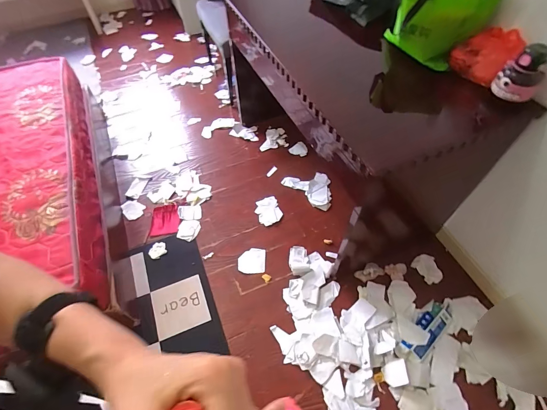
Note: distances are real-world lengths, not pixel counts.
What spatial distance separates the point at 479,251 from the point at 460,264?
9.5cm

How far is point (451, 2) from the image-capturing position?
856 millimetres

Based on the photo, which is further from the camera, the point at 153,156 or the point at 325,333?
the point at 153,156

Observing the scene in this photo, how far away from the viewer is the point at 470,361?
3.703 feet

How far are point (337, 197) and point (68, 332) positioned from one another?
1.418 metres

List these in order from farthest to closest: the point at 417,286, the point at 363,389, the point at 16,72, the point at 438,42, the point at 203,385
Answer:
the point at 16,72 > the point at 417,286 > the point at 363,389 > the point at 438,42 > the point at 203,385

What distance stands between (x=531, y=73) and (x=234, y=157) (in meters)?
1.301

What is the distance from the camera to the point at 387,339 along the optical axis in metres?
1.163

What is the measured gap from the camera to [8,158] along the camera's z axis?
3.923ft

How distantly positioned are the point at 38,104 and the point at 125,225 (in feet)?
2.169

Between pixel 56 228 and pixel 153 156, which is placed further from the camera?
pixel 153 156

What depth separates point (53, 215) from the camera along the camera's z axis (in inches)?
41.33

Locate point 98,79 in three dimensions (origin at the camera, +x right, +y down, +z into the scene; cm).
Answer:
(-118.1, -85.1, 205.5)

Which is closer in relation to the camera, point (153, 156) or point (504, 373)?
point (504, 373)

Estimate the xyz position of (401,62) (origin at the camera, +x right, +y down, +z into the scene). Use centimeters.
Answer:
(43.9, -49.1, 105.3)

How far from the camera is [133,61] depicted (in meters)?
2.177

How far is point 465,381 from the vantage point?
3.580 feet

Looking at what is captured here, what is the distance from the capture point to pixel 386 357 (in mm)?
1127

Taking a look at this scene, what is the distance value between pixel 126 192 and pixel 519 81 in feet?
5.374

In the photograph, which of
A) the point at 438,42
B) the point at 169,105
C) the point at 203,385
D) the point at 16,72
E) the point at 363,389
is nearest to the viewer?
the point at 203,385

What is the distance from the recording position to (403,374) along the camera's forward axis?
108.9cm

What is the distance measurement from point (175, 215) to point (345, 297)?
0.885 m

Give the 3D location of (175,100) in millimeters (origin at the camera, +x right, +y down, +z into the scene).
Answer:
(-639, -676, 1975)
